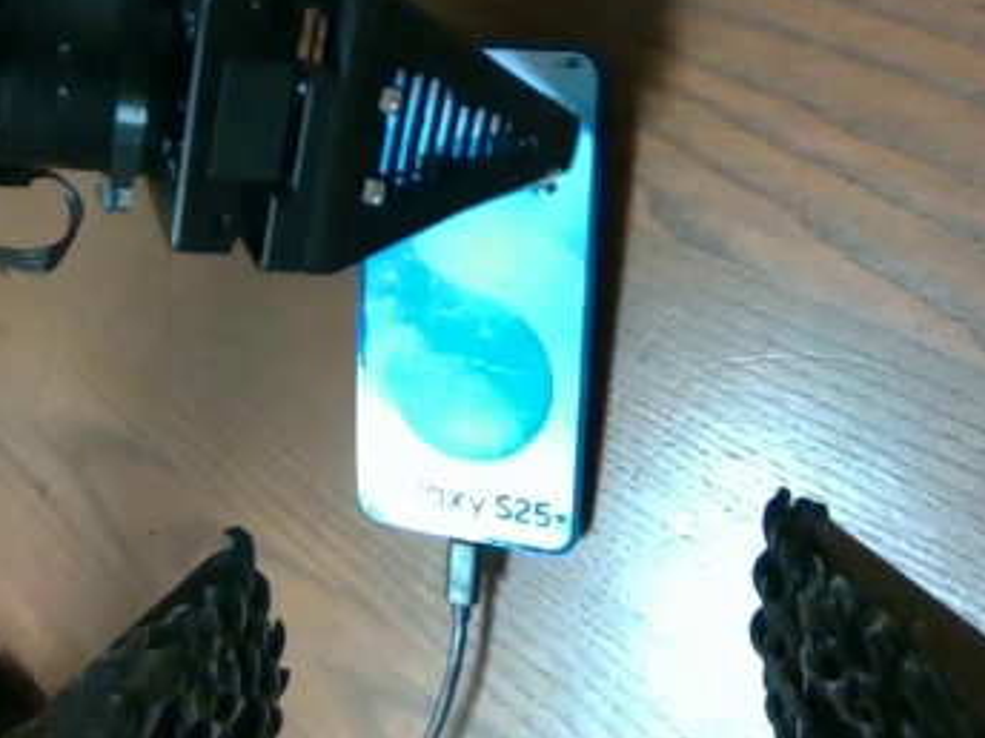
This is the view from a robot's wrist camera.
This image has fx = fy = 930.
Q: Q: how far are the fingertips from the phone @ (476,296)? I need it in mm. No need to be exact. Reply in plain English.
A: Close to 196 mm.
